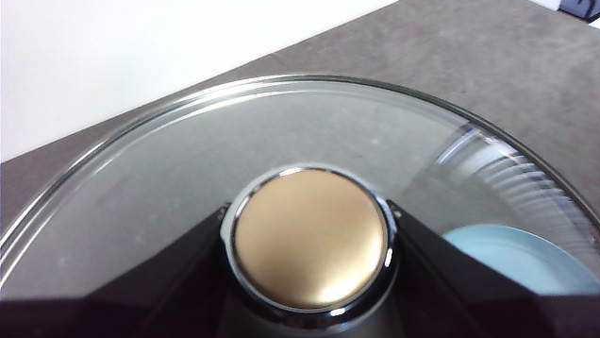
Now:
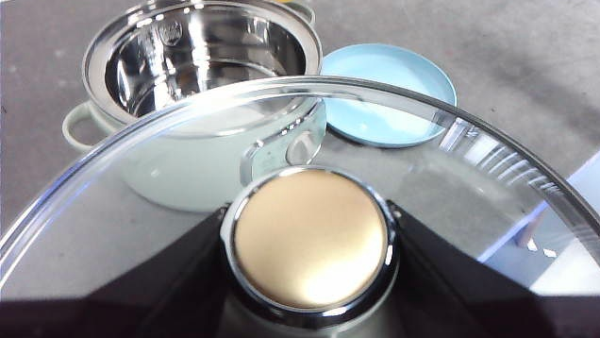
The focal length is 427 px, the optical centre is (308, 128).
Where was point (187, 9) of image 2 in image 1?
hidden
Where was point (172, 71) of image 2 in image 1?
hidden
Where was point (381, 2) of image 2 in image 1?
hidden
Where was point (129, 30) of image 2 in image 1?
hidden
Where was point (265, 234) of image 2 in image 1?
moved
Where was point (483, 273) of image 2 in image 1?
on the gripper
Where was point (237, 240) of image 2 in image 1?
moved
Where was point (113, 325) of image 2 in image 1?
on the gripper
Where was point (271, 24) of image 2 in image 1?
hidden
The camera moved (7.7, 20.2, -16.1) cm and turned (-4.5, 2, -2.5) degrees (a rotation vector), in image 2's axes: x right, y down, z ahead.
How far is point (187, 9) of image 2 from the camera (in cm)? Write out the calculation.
Same point in image 1: hidden, so can't triangulate
Estimated depth ≈ 51.2 cm
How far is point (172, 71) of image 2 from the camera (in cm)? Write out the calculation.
Same point in image 1: hidden, so can't triangulate
Estimated depth ≈ 52.7 cm
